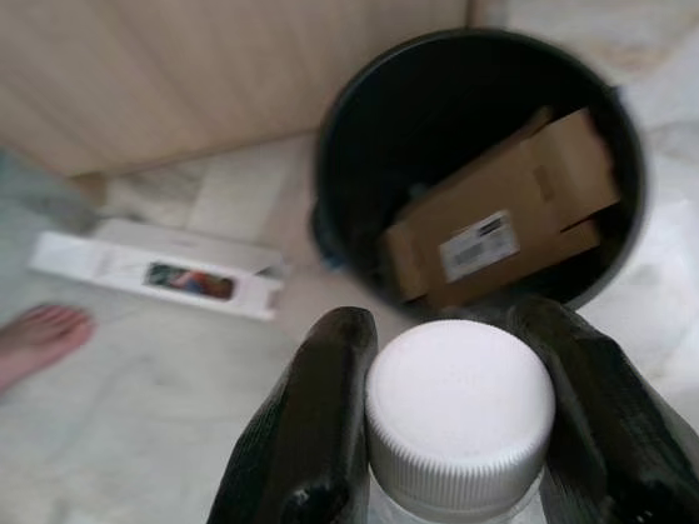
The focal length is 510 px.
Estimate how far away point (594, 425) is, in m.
0.063
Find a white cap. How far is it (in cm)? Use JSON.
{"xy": [459, 394], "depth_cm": 7.6}
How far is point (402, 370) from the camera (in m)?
0.080
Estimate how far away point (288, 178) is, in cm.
78.6
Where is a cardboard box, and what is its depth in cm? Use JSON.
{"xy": [504, 219], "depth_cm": 57.4}
